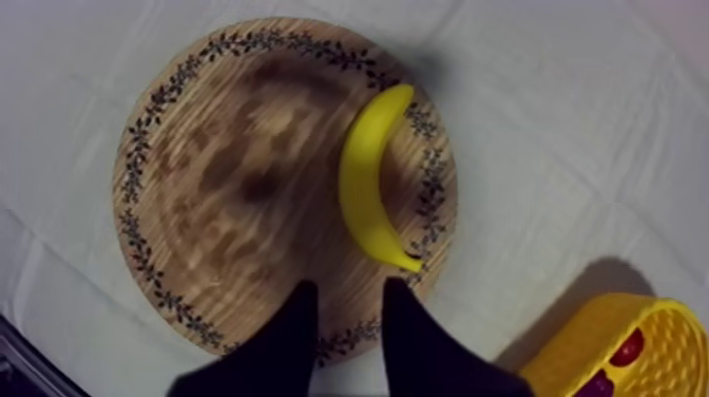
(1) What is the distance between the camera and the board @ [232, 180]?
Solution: 0.335 m
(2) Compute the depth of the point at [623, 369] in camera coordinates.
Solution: 0.364 m
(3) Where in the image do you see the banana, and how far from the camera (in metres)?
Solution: [367, 180], 0.305 m
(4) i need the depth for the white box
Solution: not visible
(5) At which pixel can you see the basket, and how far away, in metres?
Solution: [591, 339], 0.288 m
